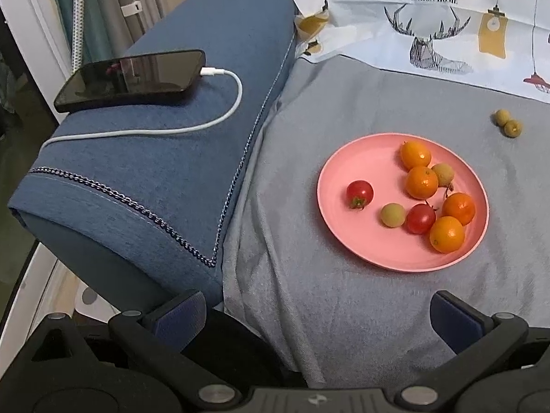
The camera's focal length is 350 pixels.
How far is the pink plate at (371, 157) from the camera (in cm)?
39.2
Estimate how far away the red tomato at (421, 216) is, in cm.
37.2
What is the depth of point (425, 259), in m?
0.345
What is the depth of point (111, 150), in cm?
24.2
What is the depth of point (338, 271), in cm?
34.2
